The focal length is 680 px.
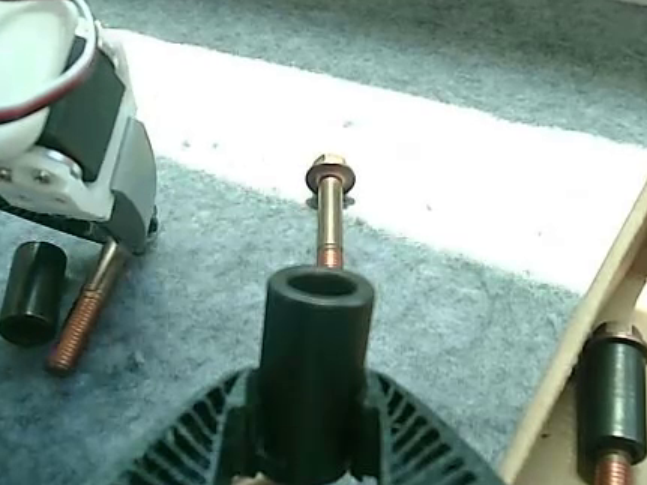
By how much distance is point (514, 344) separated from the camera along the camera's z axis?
0.760 ft

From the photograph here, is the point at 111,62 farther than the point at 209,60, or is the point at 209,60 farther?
the point at 209,60

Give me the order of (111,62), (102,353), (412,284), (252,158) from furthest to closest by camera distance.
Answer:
(252,158) → (412,284) → (102,353) → (111,62)

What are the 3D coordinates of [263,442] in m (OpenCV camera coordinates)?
(-0.010, 0.035, 0.117)

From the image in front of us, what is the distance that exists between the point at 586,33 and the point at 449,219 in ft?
0.569

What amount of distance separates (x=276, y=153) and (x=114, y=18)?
148 mm

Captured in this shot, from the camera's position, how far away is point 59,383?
0.221m

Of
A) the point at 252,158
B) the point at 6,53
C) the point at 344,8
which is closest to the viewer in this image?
the point at 6,53

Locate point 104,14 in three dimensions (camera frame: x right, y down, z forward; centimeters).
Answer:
(-12.1, -12.6, 38.3)

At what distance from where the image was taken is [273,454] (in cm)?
11.6

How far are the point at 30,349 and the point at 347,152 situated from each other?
0.152 metres

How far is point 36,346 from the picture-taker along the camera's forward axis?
0.757 feet

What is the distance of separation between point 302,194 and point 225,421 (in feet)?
0.606

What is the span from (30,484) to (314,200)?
146mm

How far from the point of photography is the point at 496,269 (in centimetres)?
25.6

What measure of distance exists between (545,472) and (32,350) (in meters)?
0.170

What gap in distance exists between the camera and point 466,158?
0.300m

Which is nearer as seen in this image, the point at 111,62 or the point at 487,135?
the point at 111,62

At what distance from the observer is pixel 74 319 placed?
0.225m

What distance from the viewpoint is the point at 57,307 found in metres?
0.232

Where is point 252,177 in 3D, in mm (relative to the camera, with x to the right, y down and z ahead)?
(-30, -27, 290)

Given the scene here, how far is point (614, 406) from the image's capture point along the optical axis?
19.6cm

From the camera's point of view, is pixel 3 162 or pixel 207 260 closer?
pixel 3 162
